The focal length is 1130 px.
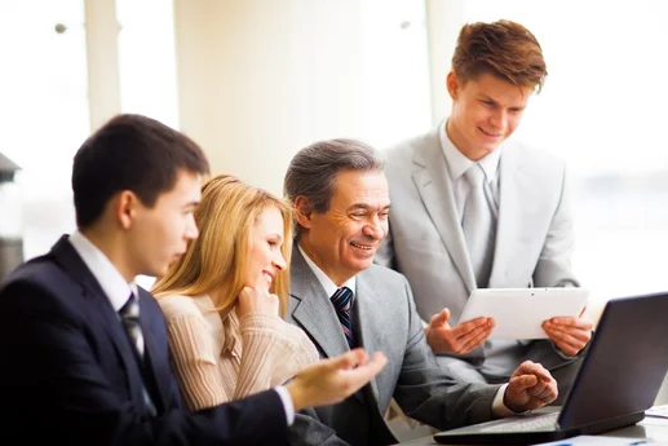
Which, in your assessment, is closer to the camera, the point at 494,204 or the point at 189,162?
the point at 189,162

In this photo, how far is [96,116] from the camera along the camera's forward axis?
4351 millimetres

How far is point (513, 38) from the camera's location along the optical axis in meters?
3.63

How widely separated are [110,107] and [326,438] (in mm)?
2167

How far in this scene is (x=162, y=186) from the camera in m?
1.84

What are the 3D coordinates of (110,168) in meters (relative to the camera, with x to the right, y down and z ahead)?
(-0.36, -0.09, 1.83)

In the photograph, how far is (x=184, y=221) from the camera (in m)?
1.87

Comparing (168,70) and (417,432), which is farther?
(168,70)

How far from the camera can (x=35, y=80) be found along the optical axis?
430cm

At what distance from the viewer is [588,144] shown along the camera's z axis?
5.26 metres

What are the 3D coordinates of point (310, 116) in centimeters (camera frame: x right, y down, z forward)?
(-10, -45, 477)

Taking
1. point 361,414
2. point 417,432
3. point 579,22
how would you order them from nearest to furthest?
point 361,414
point 417,432
point 579,22

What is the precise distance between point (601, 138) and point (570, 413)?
3253 millimetres

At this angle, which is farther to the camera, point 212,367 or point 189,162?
point 212,367

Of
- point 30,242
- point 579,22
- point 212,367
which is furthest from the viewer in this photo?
point 579,22

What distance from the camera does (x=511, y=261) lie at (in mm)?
3786

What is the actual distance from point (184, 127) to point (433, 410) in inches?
83.5

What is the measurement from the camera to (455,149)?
12.4 feet

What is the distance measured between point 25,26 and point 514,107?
191 centimetres

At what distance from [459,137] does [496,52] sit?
12.8 inches

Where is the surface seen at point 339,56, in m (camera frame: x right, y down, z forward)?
(0.02, -0.72, 4.84)

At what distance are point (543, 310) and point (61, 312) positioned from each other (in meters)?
1.83

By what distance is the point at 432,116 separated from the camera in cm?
512
